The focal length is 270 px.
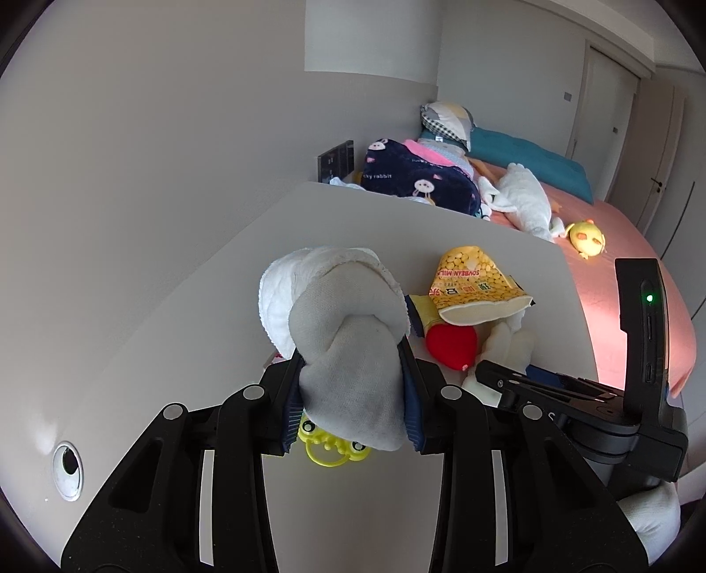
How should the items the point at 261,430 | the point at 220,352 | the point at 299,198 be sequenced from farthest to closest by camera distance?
the point at 299,198 > the point at 220,352 > the point at 261,430

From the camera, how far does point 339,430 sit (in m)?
0.088

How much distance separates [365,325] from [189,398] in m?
0.184

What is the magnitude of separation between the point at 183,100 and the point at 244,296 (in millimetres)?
225

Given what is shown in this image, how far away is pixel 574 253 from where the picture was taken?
86.8 cm

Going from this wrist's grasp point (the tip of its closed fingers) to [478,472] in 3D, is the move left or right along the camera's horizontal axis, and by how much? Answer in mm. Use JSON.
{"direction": "right", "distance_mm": 28}

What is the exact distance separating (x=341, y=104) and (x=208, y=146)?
38.1cm

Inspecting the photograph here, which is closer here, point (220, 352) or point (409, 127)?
point (220, 352)

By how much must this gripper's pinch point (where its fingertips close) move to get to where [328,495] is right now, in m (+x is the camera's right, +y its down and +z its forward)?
(-0.017, 0.109, 0.010)

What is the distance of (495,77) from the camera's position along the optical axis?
1.872 meters

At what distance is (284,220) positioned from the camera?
0.385 metres

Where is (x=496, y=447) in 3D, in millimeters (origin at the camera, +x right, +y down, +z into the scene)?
(42, 49, 61)

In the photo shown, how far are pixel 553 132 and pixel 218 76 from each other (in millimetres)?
3162

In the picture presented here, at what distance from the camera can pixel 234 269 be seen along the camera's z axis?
0.303 meters

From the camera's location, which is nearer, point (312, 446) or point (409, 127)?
point (312, 446)

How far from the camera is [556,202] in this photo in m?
1.127

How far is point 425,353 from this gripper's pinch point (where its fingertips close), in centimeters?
12.0

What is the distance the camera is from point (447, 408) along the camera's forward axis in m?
0.070

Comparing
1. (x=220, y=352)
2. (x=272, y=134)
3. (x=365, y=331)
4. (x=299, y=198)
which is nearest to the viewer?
(x=365, y=331)

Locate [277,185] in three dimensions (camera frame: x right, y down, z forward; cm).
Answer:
(-12.5, -15.6, 41.2)

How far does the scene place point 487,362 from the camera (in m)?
0.176

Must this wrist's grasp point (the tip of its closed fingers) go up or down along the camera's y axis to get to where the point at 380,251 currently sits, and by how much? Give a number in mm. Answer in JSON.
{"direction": "up", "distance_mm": 72}

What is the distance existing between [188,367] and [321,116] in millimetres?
479

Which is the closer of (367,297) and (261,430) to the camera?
(261,430)

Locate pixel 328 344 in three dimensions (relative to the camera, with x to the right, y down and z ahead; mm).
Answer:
(-9, 22, 94)

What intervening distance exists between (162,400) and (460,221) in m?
0.451

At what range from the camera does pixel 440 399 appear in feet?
0.237
